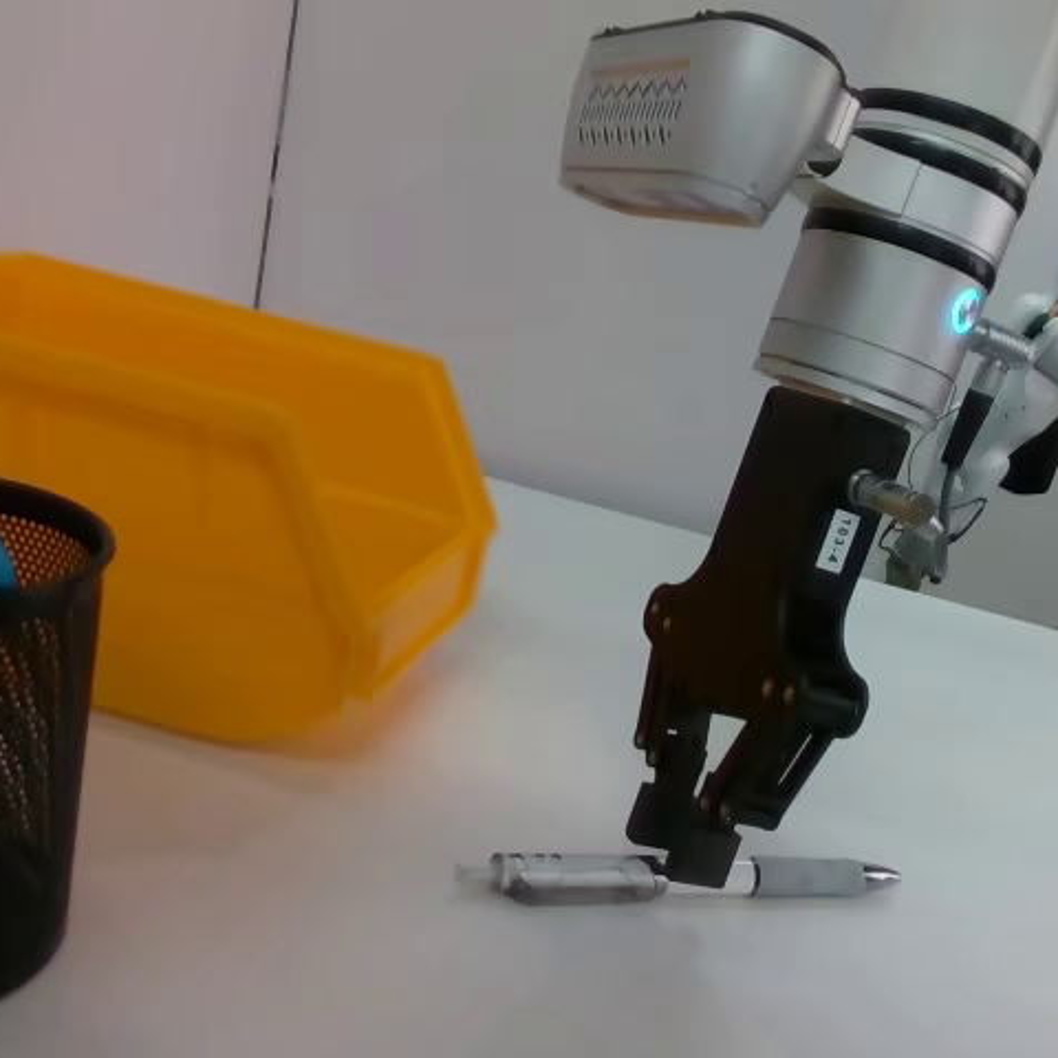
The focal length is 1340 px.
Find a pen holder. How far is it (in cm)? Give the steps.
Location: (5, 748)
Edge pixels: (31, 488), (31, 979)
Size in the image = 979 - 488 = 491 px
Physical size ≈ 11.9 cm
Depth = focal length × physical size / size in the image = 1340 × 11.9 / 491 = 32.5 cm
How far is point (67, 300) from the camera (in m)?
0.524
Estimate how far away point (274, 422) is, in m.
0.390
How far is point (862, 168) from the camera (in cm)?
33.7
